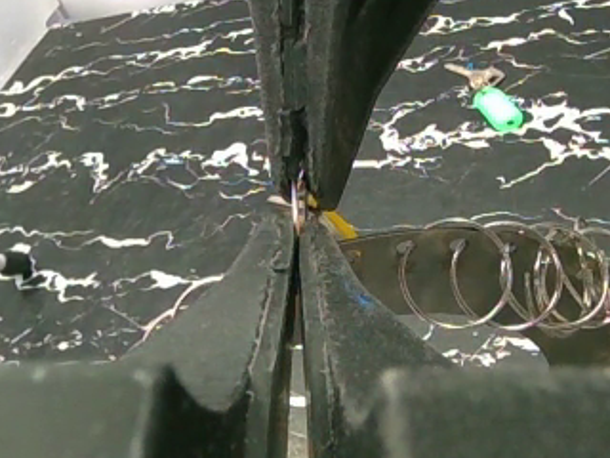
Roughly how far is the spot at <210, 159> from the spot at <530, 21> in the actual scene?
approx. 288 millimetres
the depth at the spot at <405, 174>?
approx. 537 millimetres
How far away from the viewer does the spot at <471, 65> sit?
approx. 588 millimetres
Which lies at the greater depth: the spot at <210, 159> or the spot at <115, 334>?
the spot at <210, 159>
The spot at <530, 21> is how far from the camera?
approx. 598 millimetres
